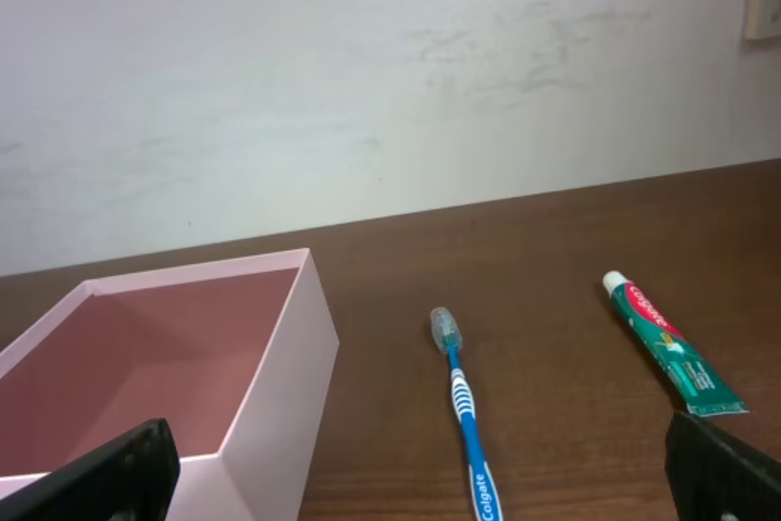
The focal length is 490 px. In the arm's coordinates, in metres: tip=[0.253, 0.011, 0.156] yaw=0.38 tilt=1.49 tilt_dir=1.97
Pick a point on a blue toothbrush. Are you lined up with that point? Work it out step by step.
Blue toothbrush: at (465, 418)
Spot straight below the gripper: below the picture
Error right in the picture ≈ 0.007 m
Error up in the picture ≈ 0.150 m
Picture right, in the arm's axes = (cos(yaw), sin(yaw)) = (cos(0.38), sin(0.38)) = (0.929, 0.371)
Picture up, in the arm's axes = (-sin(yaw), cos(yaw)) = (-0.371, 0.929)
Move = error right × picture right + error up × picture up = 0.007 × (0.929, 0.371) + 0.150 × (-0.371, 0.929) = (-0.049, 0.142) m
Target = tip + move = (0.253, 0.011) + (-0.049, 0.142) = (0.204, 0.153) m
Distance to move = √((-0.049)² + 0.142²) = 0.150 m
Lined up (within 0.02 m)? 0.150 ≥ 0.02, so no
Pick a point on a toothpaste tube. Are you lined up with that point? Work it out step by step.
Toothpaste tube: at (671, 347)
Spot straight below the gripper: below the picture
Error right in the picture ≈ 0.145 m
Error up in the picture ≈ 0.183 m
Picture right, in the arm's axes = (cos(yaw), sin(yaw)) = (cos(0.38), sin(0.38)) = (0.929, 0.371)
Picture up, in the arm's axes = (-sin(yaw), cos(yaw)) = (-0.371, 0.929)
Move = error right × picture right + error up × picture up = 0.145 × (0.929, 0.371) + 0.183 × (-0.371, 0.929) = (0.067, 0.224) m
Target = tip + move = (0.253, 0.011) + (0.067, 0.224) = (0.320, 0.235) m
Distance to move = √(0.067² + 0.224²) = 0.234 m
Lined up (within 0.02 m)? 0.234 ≥ 0.02, so no
